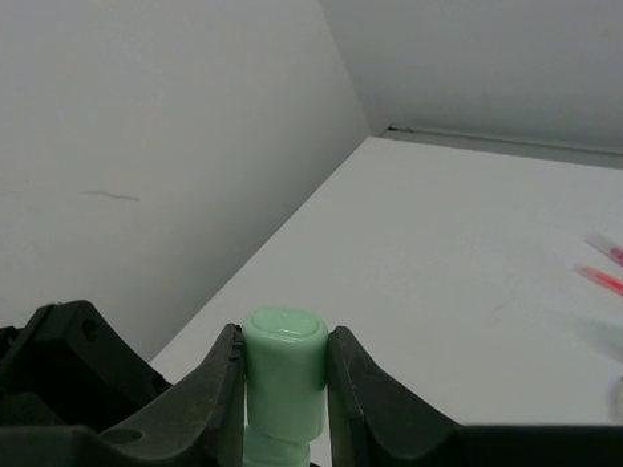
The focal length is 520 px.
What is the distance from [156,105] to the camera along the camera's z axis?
0.687 meters

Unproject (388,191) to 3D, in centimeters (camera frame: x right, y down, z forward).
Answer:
(10.3, -5.6, 71.1)

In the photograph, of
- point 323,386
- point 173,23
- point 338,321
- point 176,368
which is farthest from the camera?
point 173,23

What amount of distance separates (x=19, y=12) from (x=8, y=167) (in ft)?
0.553

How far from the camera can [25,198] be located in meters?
0.607

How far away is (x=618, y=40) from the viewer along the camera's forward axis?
562 mm

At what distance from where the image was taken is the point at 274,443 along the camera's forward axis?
0.473 feet

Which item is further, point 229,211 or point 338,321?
point 229,211

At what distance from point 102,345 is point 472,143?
0.676m

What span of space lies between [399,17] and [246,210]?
13.97 inches

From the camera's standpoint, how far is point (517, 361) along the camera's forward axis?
1.506 feet

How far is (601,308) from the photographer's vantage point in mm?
464

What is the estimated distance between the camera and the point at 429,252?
1.963ft

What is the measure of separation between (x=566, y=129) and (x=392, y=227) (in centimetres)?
25.6

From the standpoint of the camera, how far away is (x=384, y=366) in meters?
0.511

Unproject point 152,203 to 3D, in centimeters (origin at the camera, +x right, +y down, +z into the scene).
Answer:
(-21.9, -4.1, 71.4)

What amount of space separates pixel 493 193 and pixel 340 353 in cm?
55.7

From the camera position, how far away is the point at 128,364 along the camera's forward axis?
0.569ft

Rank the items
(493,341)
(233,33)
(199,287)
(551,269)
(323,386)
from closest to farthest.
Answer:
(323,386) → (493,341) → (551,269) → (233,33) → (199,287)

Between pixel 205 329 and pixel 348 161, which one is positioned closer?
pixel 205 329

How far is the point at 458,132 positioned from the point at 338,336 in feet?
2.384

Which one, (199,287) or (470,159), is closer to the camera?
(470,159)

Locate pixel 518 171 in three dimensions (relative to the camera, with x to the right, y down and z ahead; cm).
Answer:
(24.8, -7.4, 63.7)
